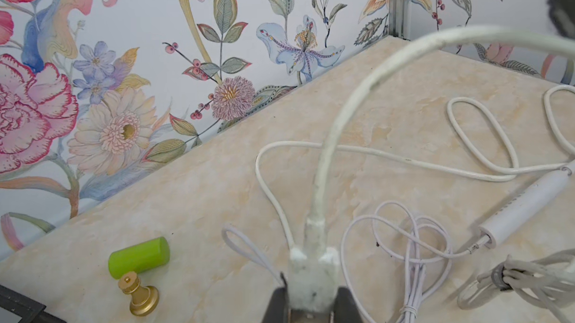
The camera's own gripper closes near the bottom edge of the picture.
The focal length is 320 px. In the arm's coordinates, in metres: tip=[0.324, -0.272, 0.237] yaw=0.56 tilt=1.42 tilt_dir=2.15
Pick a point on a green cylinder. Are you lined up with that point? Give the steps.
Green cylinder: at (145, 255)
Going straight down, the gripper lands at: (314, 307)
Offset right in the picture ≈ -0.219 m
Offset up in the picture ≈ 0.165 m
Picture right, in the arm's axes = (cos(yaw), sin(yaw)) = (cos(0.56), sin(0.56)) = (0.847, 0.531)
Picture up, in the arm's axes = (-sin(yaw), cos(yaw)) = (-0.531, 0.847)
Move = offset right × picture right + offset up × picture up = -0.219 × (0.847, 0.531) + 0.165 × (-0.531, 0.847) = (-0.273, 0.023) m
New position = tip + move = (0.324, -0.272) + (-0.273, 0.023) = (0.051, -0.249) m
Distance to move = √((-0.273)² + 0.023²) = 0.274 m
Lined up (within 0.02 m)? 0.274 ≥ 0.02, so no
